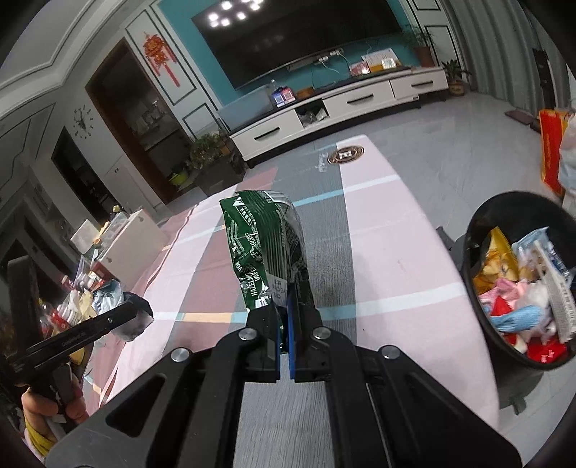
Question: Of the black trash bin located at (472, 230) and the green hazelnut wafer wrapper located at (266, 244), which has the smaller depth?
Answer: Closer: the green hazelnut wafer wrapper

Question: From where this photo was taken, how far away is the surface at (444, 98) in m?
Answer: I'd say 1.38 meters.

Question: Camera-to-table located at (388, 252) range in m?
Answer: About 0.23 meters from the camera.

Question: Straight-line distance, the black trash bin located at (472, 230) to the green hazelnut wafer wrapper located at (266, 244) in m?
Answer: Around 0.22 meters.

Question: Give me the range from the camera to the surface at (332, 106). Give it in m.
Answer: I'd say 1.55 meters.

Question: Tell me the distance from the camera to the surface at (216, 364). Give it in m.
Answer: It's 0.06 meters away.

Question: What distance separates the surface at (449, 109) from the camera in m?
Answer: Roughly 1.24 meters.

